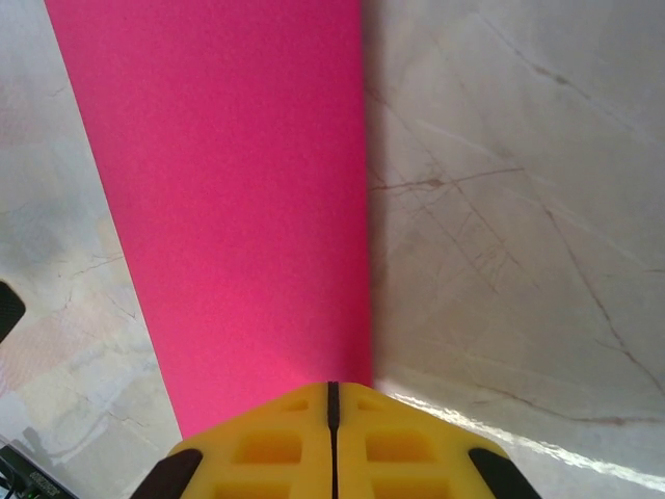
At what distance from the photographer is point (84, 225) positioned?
5.74 inches

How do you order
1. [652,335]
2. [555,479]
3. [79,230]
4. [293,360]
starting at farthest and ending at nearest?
[79,230], [293,360], [555,479], [652,335]

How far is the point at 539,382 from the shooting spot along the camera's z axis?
78mm

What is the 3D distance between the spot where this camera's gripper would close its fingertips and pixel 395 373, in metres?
0.016

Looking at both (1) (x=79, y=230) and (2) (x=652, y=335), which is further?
(1) (x=79, y=230)

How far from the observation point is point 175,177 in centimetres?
10.6

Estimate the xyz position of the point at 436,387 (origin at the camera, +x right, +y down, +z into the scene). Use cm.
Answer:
(2.5, 3.1, 9.2)

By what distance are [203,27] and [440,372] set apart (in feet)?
0.289

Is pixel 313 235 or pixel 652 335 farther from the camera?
pixel 313 235

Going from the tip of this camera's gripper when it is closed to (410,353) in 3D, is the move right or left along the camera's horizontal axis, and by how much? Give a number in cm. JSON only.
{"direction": "right", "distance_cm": 1.7}

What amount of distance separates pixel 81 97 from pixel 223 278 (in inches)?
2.57

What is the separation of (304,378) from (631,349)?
2.90 inches

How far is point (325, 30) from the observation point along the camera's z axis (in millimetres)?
70

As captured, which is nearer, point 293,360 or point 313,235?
point 313,235

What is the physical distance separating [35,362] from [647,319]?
0.302 meters

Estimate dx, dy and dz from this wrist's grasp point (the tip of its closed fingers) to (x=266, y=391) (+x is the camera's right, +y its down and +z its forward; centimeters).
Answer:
(-2.0, 0.7, 3.0)

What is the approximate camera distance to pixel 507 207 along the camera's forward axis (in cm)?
6.8

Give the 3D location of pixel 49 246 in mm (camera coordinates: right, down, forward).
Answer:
(-117, -2, 170)

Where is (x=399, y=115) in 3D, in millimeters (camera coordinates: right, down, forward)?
(13, -24, 71)

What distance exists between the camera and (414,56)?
0.216 ft

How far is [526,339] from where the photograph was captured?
0.076 m

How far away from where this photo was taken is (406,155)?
73 millimetres

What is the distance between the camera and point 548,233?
0.066m

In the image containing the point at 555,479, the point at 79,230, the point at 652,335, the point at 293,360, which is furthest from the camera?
the point at 79,230

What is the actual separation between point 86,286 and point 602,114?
179 millimetres

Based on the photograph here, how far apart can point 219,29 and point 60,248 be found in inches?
5.06

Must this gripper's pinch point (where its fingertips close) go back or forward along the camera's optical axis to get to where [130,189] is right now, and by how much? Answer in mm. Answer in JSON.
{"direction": "forward", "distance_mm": 27}
